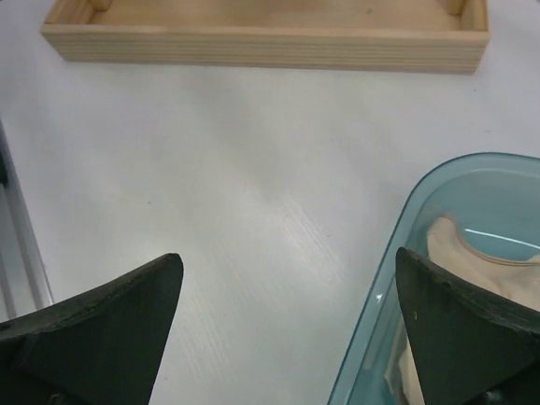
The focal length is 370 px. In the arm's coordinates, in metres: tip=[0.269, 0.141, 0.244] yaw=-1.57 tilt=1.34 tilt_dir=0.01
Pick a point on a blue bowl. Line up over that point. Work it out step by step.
Blue bowl: at (519, 208)
Spot straight below the gripper: (315, 337)
Gap right in the image ≈ 0.189 m
Gap up in the image ≈ 0.097 m
Image right, in the arm's axes = (cos(yaw), sin(yaw)) = (cos(-1.57), sin(-1.57)) = (0.001, -1.000)
Image up, in the arm's axes = (-sin(yaw), cos(yaw)) = (1.000, 0.001)
Move = gap right × image right + gap up × image up = 0.189 × (0.001, -1.000) + 0.097 × (1.000, 0.001) = (0.097, -0.189) m
New position = tip + move = (0.269, 0.141) + (0.097, -0.189) = (0.366, -0.048) m
Length of the move = √(0.097² + (-0.189)²) = 0.212 m
Lined up to begin with (within 0.02 m)? 0.212 ≥ 0.02, so no
